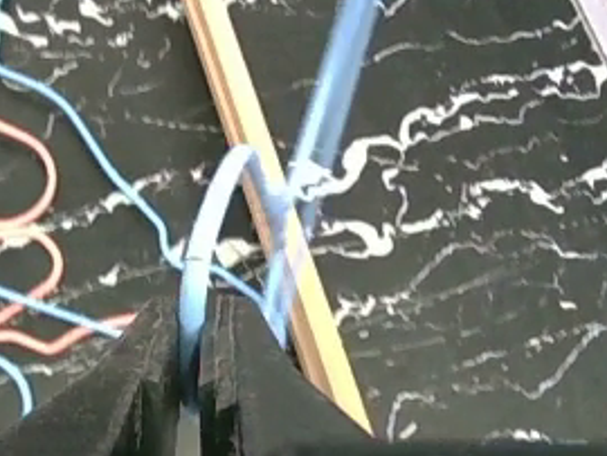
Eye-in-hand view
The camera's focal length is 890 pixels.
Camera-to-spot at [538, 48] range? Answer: About 21.0 in.
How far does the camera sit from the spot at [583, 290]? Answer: About 19.1 in.
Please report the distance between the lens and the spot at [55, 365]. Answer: About 16.2 in.
